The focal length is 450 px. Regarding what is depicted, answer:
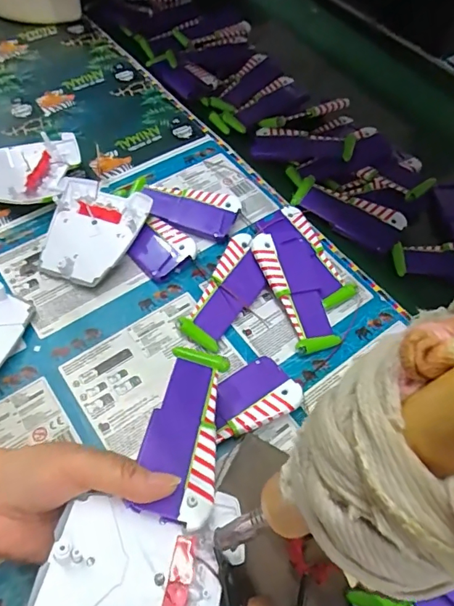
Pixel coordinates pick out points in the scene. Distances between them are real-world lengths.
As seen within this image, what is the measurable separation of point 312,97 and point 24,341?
1.485ft

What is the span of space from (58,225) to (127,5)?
436 mm

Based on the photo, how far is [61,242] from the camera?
0.439m

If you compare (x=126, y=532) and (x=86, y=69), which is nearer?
(x=126, y=532)

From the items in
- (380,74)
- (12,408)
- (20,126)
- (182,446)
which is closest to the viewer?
(182,446)

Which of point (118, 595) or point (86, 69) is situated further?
point (86, 69)

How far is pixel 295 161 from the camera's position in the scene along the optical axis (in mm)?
533

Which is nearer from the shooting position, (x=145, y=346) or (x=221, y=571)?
(x=221, y=571)

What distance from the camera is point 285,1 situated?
0.755m

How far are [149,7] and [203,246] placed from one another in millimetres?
459

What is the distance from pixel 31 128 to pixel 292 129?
31.6cm

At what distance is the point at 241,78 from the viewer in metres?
0.605

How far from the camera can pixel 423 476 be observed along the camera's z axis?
91 millimetres

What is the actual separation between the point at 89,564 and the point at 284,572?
12.7 centimetres

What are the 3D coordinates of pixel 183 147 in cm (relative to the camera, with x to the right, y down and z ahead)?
(-5.2, -18.6, 53.8)

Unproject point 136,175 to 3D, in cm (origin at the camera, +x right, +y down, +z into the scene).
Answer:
(-10.2, -14.4, 50.7)

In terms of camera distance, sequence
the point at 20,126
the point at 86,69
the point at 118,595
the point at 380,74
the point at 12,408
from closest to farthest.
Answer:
1. the point at 118,595
2. the point at 12,408
3. the point at 20,126
4. the point at 86,69
5. the point at 380,74

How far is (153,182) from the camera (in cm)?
50.1

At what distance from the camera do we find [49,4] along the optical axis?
0.654 m

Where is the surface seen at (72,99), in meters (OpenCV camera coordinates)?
(-0.198, -0.260, 0.571)

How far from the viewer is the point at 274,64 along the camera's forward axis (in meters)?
0.605

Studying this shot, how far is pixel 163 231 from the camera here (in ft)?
1.468

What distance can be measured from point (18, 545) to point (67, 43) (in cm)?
63.7
